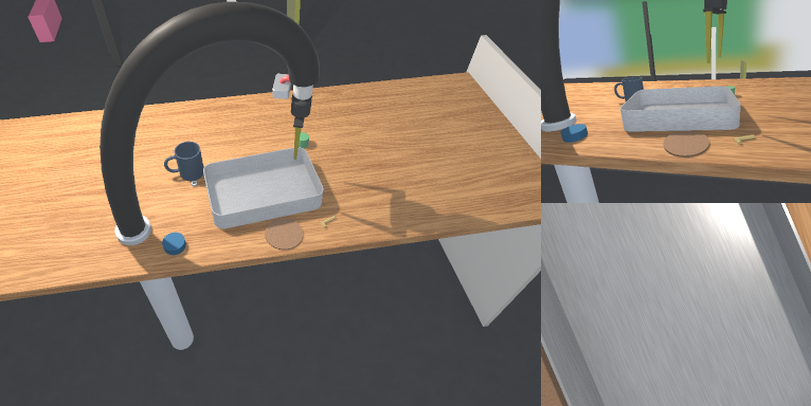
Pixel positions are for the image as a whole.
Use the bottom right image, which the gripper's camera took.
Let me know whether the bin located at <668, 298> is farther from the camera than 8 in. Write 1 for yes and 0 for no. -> 1
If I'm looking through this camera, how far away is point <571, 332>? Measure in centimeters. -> The depth is 32.4 cm.
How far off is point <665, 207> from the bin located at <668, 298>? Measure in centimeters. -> About 7.9 cm, straight-line.
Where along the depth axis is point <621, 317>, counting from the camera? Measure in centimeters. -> Its depth is about 32.3 cm.
